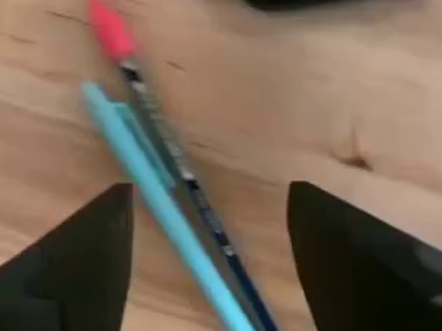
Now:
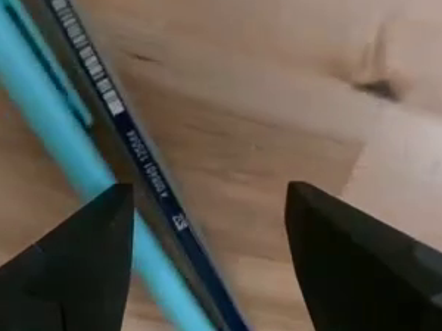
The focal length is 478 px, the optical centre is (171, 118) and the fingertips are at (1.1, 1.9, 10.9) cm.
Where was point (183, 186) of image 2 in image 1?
[231, 227]
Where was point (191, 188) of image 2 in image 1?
[237, 229]
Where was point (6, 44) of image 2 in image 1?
[123, 139]
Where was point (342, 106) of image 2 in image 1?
[333, 174]
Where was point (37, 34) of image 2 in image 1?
[142, 133]
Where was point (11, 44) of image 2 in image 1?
[126, 139]
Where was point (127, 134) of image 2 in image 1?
[193, 192]
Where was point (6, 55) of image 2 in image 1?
[123, 145]
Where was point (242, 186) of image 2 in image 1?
[271, 228]
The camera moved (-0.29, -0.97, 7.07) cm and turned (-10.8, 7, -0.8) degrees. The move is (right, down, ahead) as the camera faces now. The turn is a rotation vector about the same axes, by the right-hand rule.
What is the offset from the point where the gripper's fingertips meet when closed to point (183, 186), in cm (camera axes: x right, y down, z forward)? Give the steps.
Same point in image 1: (231, 227)
Lens distortion: small
Corrected for the turn = (231, 227) rotated by (10.8, -7, 0.8) degrees = (171, 135)
Disparity in y = 135 − 186 = -51 px
Pixels from centre = 135 − 118 = 17 px
Depth = (focal length × move down − pixels from centre × move ahead) ÷ disparity = (478 × (-0.97) − 17 × 7.07) ÷ (-51) = (-463.66 − 120.19) ÷ (-51) = -583.85 ÷ (-51) = 11.4 cm
Right of the camera = (x − centre x) × depth ÷ focal length = (183 − 171) × 11.4 ÷ 478 = 0.3 cm
Down from the camera = (y − centre y) × depth ÷ focal length = (186 − 118) × 11.4 ÷ 478 = 1.6 cm
Offset = (right, down, depth) − fingertips = (0.3, 1.6, 11.4) − (1.1, 1.9, 10.9) = (-0.8, -0.3, 0.5) cm
Would closing now pinch that exact spot? maybe
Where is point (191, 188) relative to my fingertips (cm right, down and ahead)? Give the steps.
Same point in image 1: (237, 229)
Lens distortion: small
Corrected for the turn = (237, 229) rotated by (10.8, -7, 0.8) degrees = (176, 137)
Disparity in y = 137 − 188 = -51 px
Pixels from centre = 137 − 118 = 19 px
Depth = (focal length × move down − pixels from centre × move ahead) ÷ disparity = (478 × (-0.97) − 19 × 7.07) ÷ (-51) = (-463.66 − 134.33) ÷ (-51) = -597.99 ÷ (-51) = 11.7 cm
Right of the camera = (x − centre x) × depth ÷ focal length = (191 − 171) × 11.7 ÷ 478 = 0.5 cm
Down from the camera = (y − centre y) × depth ÷ focal length = (188 − 118) × 11.7 ÷ 478 = 1.7 cm
Offset = (right, down, depth) − fingertips = (0.5, 1.7, 11.7) − (1.1, 1.9, 10.9) = (-0.6, -0.2, 0.8) cm
Would closing now pinch that exact spot? maybe
